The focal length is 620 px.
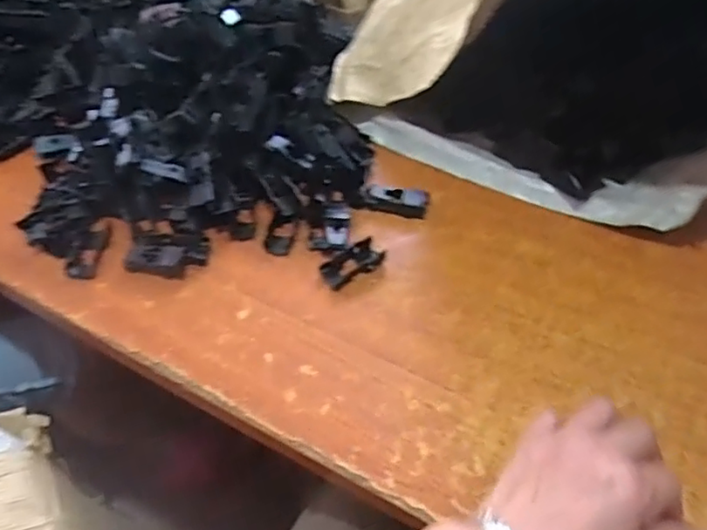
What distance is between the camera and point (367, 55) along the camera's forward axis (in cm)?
59.9

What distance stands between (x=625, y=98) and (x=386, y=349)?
287mm

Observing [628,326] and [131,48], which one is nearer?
[628,326]

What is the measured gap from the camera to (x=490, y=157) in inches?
22.41

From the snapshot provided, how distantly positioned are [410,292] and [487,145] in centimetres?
18.1

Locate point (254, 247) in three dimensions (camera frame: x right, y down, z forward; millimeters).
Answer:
(-84, -15, 526)

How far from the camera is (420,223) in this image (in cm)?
53.8

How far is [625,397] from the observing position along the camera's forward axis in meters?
0.434

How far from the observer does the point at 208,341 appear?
46.9cm

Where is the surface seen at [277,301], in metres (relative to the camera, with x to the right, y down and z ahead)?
(-0.061, 0.029, 0.492)

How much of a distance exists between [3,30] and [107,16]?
125 mm

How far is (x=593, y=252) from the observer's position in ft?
1.691

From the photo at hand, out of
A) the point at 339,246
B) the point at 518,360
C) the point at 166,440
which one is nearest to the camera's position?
the point at 518,360

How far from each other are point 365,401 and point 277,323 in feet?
0.311

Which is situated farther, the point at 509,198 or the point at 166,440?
the point at 166,440

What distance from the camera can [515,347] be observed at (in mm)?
463

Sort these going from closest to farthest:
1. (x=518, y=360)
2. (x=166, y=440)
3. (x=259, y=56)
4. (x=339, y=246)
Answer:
(x=518, y=360)
(x=339, y=246)
(x=259, y=56)
(x=166, y=440)

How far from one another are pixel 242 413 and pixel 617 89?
0.390m

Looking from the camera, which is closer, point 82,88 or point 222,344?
point 222,344

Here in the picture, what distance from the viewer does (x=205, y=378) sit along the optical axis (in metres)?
0.449

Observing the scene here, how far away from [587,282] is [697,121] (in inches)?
6.70

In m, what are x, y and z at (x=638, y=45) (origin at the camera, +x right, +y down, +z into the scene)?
(0.219, -0.168, 0.477)

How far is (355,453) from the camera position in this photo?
0.413 m
